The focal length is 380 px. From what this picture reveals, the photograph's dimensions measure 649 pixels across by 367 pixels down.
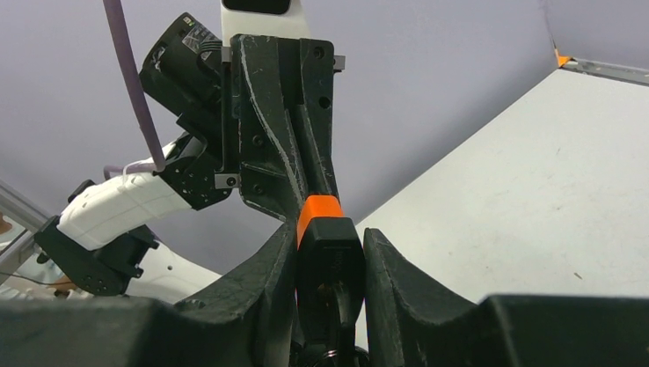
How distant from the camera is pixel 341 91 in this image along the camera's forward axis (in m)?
0.758

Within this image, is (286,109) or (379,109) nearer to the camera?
(286,109)

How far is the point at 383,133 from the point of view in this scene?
826 millimetres

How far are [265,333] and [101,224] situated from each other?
17.51 inches

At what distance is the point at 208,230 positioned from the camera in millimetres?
813

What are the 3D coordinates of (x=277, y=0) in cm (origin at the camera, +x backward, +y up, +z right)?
(-23.4, 11.1, -2.8)

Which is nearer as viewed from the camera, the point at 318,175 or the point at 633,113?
the point at 318,175

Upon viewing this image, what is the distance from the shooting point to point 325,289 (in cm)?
12.7

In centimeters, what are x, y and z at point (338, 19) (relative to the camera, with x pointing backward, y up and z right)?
(-69.9, 29.9, 2.5)

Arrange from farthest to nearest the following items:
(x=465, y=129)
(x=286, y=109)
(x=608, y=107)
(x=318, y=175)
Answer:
(x=465, y=129) > (x=608, y=107) > (x=286, y=109) > (x=318, y=175)

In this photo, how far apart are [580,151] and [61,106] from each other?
2.855ft

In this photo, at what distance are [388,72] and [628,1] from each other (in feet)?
1.379

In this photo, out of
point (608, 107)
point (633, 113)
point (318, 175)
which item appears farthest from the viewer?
point (608, 107)

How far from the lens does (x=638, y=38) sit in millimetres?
654

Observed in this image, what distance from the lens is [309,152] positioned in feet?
0.658

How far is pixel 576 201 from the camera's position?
57.4cm

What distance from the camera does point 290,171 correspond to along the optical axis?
190 millimetres

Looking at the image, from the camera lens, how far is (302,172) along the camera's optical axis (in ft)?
0.625

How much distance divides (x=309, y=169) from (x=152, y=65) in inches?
6.22

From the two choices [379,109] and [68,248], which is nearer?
[68,248]

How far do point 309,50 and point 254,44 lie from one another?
32 mm

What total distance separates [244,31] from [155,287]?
0.399 meters

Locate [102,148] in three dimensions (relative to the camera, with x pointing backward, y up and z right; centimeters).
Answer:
(-67.7, 6.1, -38.7)
